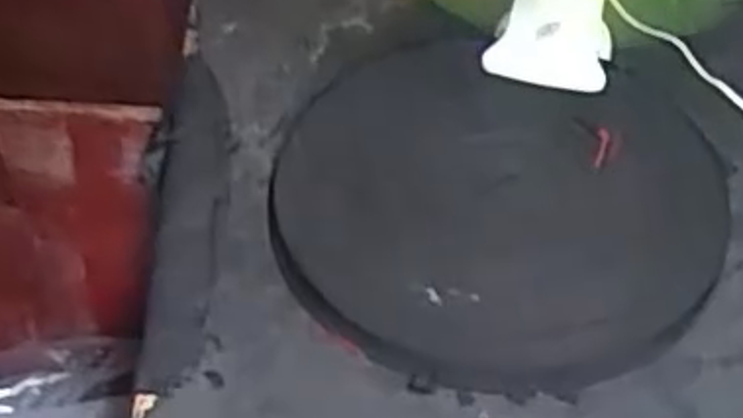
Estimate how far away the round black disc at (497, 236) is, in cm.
70.5
